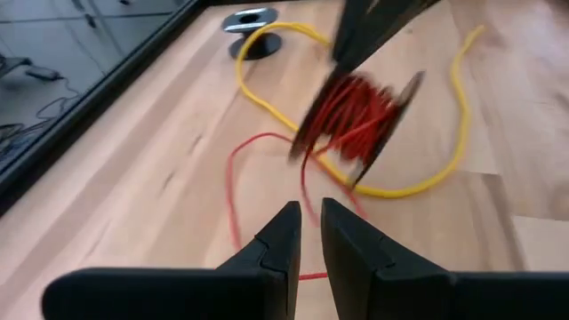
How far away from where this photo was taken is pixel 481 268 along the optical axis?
152 millimetres

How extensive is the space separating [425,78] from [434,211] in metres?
0.142

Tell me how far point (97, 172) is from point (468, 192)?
0.285 m

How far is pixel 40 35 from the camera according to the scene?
105.13 inches

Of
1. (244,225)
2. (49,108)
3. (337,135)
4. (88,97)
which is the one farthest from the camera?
(49,108)

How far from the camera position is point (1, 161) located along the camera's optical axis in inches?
9.55

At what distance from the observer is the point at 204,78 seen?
320 mm

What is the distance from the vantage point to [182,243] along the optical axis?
187mm

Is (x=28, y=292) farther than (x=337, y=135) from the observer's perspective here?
Yes

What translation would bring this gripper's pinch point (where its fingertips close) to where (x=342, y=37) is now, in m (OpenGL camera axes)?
(0.011, 0.067, -0.001)

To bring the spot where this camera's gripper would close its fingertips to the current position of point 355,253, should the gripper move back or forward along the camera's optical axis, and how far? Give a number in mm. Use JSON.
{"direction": "back", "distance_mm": 41}

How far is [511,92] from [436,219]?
147mm

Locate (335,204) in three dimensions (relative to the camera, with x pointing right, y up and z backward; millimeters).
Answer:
(17, -14, -98)

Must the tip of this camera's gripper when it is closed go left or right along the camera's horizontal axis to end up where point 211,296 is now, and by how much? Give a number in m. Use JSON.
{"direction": "left", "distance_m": 0.019}

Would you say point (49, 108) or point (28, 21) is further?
point (28, 21)

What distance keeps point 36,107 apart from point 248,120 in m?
2.208

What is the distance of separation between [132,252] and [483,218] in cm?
22.0

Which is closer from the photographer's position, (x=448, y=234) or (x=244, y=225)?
(x=448, y=234)

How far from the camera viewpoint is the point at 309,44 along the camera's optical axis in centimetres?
33.6

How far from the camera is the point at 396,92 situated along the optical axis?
25.6 cm

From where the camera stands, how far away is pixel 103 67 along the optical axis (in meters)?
2.045

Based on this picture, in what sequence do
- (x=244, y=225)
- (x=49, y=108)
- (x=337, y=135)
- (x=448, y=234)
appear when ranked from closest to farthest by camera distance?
1. (x=337, y=135)
2. (x=448, y=234)
3. (x=244, y=225)
4. (x=49, y=108)

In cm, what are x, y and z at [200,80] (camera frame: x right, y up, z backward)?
(-9.6, 9.1, -31.8)

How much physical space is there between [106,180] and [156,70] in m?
0.170

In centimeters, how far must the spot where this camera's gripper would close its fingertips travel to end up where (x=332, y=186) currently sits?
9.3

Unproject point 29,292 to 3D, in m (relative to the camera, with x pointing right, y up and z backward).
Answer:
(-0.162, -0.081, -0.180)

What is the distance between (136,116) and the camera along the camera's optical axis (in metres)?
0.292
